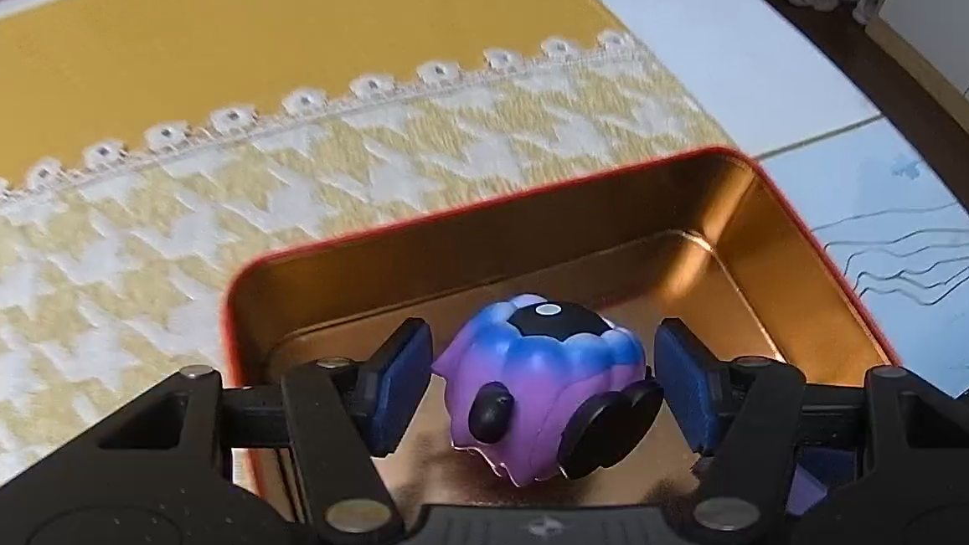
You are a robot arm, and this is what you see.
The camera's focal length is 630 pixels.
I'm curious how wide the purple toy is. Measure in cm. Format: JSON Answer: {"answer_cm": 4.4}
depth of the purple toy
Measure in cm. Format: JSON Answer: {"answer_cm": 12.1}
